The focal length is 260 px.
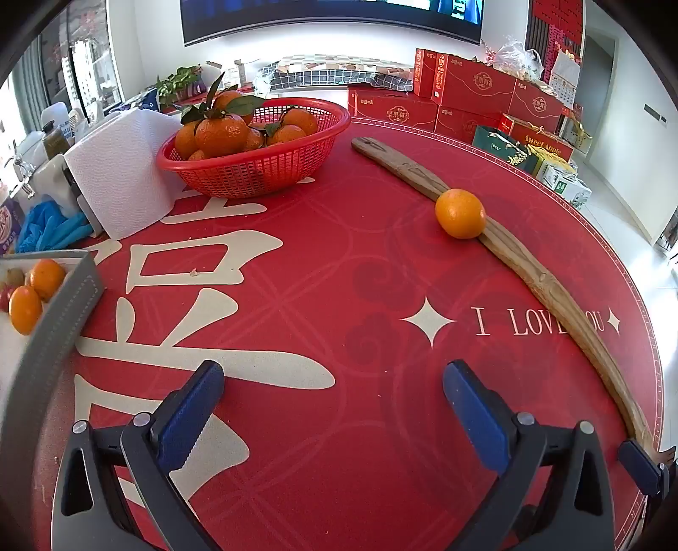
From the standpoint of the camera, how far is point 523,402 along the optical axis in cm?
10.0

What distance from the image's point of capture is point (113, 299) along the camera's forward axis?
137 mm

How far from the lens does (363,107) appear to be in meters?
1.01

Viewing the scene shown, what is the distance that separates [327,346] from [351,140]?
24.3 cm

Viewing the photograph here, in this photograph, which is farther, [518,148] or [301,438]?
[518,148]

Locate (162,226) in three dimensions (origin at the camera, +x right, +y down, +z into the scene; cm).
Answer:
(-14.2, -5.2, 17.9)

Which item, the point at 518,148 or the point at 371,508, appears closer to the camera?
the point at 371,508

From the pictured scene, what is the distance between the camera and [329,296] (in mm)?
139

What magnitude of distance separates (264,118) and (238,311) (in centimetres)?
23.4

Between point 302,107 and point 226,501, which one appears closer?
point 226,501

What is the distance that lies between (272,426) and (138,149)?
212 mm

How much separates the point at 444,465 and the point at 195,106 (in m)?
0.30

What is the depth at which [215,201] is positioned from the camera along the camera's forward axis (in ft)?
0.64

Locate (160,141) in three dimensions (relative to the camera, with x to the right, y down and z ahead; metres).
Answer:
(-0.156, -0.134, 0.170)

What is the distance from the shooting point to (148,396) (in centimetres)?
10.2

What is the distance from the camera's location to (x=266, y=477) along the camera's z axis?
8.6cm

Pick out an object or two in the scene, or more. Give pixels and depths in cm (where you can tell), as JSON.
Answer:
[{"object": "grey tray", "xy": [64, 310]}, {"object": "red mesh basket", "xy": [254, 170]}, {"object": "long wooden stick", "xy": [534, 276], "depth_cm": 13.8}, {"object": "loose orange", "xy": [460, 213], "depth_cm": 14.8}, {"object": "paper towel roll", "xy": [123, 170], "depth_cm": 13.5}]

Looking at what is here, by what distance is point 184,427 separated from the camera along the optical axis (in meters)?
0.07
